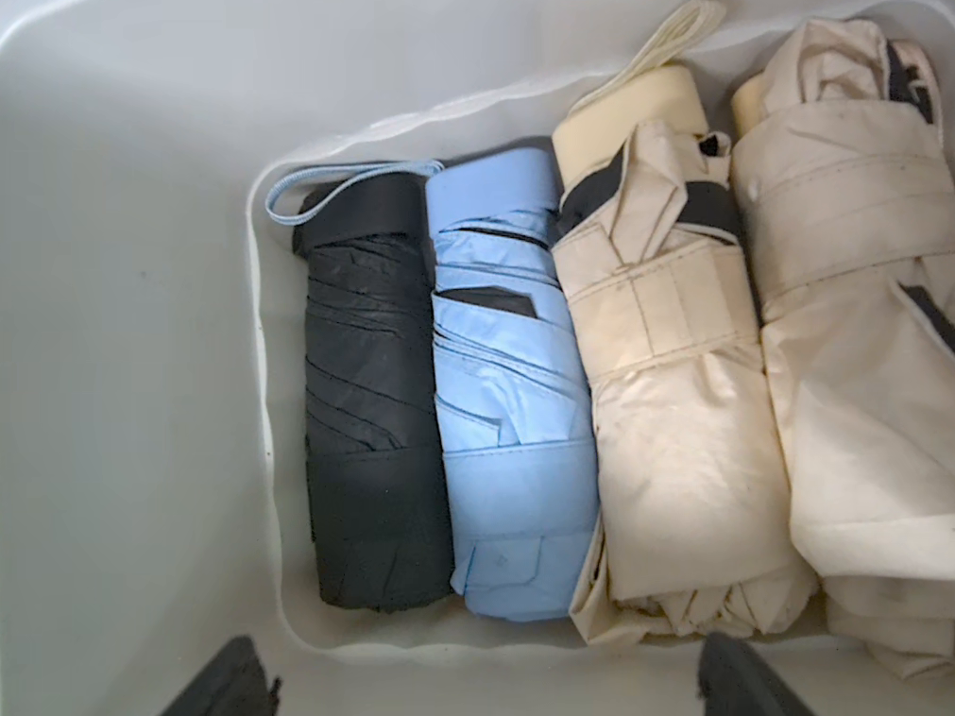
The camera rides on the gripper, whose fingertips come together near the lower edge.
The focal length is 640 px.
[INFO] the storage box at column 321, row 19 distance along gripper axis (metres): 0.13
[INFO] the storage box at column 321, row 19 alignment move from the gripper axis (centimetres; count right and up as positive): -5, 8
